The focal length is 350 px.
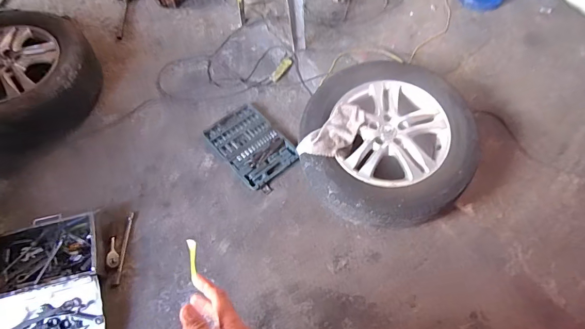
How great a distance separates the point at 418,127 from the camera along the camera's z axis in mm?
1375

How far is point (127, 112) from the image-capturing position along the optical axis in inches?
66.93

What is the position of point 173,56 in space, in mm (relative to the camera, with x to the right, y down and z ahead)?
(-637, -579, 1870)

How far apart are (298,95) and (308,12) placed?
0.60m

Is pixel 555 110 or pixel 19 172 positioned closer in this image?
pixel 19 172

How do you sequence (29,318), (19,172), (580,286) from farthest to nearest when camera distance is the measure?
(19,172)
(580,286)
(29,318)

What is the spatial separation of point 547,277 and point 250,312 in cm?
111.4

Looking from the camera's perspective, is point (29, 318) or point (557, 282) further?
point (557, 282)

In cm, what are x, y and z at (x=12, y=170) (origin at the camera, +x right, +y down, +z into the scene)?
(-114.5, 2.4, 142.9)

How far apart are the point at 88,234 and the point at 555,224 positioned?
1838 mm

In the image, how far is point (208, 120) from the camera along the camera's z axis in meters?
1.66

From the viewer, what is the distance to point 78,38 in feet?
5.23

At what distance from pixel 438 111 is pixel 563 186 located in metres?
0.68

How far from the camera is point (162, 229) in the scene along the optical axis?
4.627 ft

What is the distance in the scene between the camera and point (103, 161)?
1561 mm

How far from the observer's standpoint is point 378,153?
134.8 centimetres

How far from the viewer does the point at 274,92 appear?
1.79 m

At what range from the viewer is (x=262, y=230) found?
143.0 cm

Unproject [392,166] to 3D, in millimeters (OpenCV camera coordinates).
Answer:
(378, 7, 1315)

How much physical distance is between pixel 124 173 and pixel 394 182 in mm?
1148

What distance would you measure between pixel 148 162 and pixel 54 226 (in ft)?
1.41

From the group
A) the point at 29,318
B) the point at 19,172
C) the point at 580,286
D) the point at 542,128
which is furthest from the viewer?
the point at 542,128

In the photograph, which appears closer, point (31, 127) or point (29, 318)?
point (29, 318)
